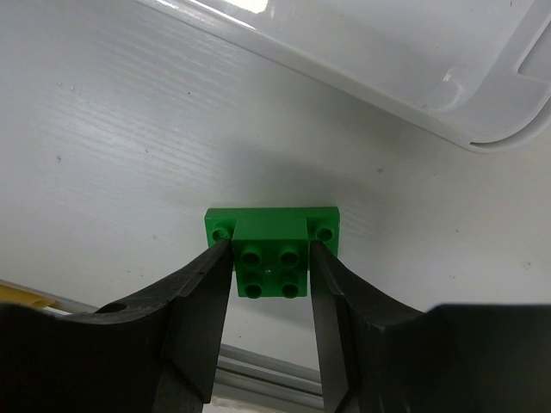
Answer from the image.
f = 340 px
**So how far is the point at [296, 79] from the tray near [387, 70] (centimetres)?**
about 3.6 cm

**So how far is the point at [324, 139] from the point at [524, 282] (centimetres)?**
about 13.8 cm

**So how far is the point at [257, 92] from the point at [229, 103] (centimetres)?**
about 1.3 cm

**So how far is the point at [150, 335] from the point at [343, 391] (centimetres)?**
about 4.1 cm

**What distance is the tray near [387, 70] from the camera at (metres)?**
about 0.131 m

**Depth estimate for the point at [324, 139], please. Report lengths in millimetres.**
about 148 mm

